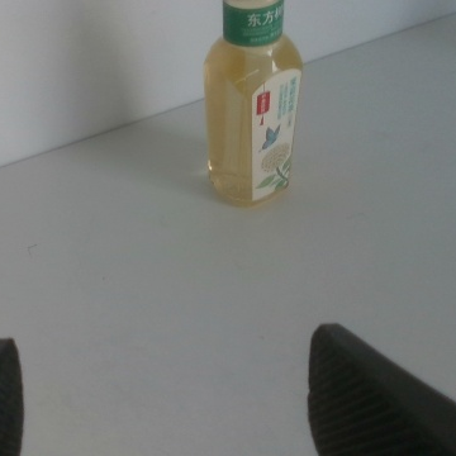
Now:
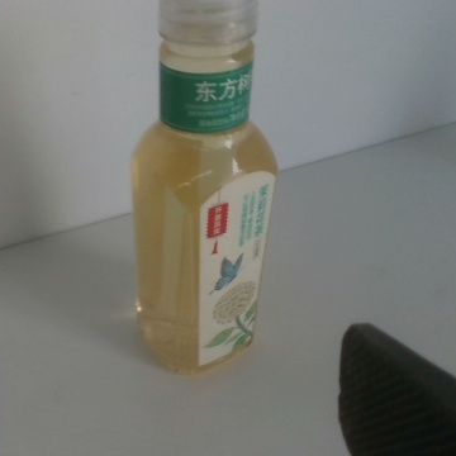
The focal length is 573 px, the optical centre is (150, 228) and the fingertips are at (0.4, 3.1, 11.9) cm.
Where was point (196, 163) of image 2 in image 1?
[248, 66]
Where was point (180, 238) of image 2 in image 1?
[239, 117]
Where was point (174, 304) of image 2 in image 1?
[234, 162]
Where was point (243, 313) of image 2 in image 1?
[281, 165]
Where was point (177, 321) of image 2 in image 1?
[237, 173]
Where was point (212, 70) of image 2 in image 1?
[257, 6]
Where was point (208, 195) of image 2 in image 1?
[257, 87]
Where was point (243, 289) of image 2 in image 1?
[281, 148]
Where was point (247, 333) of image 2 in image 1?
[284, 179]
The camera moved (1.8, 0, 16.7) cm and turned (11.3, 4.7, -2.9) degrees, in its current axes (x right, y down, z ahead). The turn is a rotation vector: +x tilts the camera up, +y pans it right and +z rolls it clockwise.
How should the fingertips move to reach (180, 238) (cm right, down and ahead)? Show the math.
In image 1: (239, 117)
Lens distortion: small, but the parallax is too slight for a reliable depth
Depth ≈ 27.6 cm
Right of the camera = (x - centre x) · depth / focal length = (180 - 150) · 27.6 / 573 = 1.4 cm
Down from the camera = (y - centre y) · depth / focal length = (238 - 228) · 27.6 / 573 = 0.5 cm
Offset = (right, down, depth) - fingertips = (1.4, 0.5, 27.6) - (0.4, 3.1, 11.9) = (1.0, -2.6, 15.7) cm
Would closing now pinch that exact spot? no
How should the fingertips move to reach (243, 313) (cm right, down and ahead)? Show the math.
In image 1: (281, 165)
Lens distortion: small
Without the rotation = (281, 165) rotated by (-11.3, -4.7, 2.9) degrees = (232, 284)
Shift in y = 284 - 313 = -29 px
Pixels from centre = 284 - 228 = 56 px
Depth = (focal length · move down - pixels from centre · move ahead) / shift = (573 · 0 - 56 · 16.7) / (-29) = (0 - 935.2) / (-29) = -935.2 / (-29) = 32.2 cm
Right of the camera = (x - centre x) · depth / focal length = (243 - 150) · 32.2 / 573 = 5.2 cm
Down from the camera = (y - centre y) · depth / focal length = (313 - 228) · 32.2 / 573 = 4.8 cm
Offset = (right, down, depth) - fingertips = (5.2, 4.8, 32.2) - (0.4, 3.1, 11.9) = (4.8, 1.7, 20.3) cm
Would closing now pinch that exact spot? no
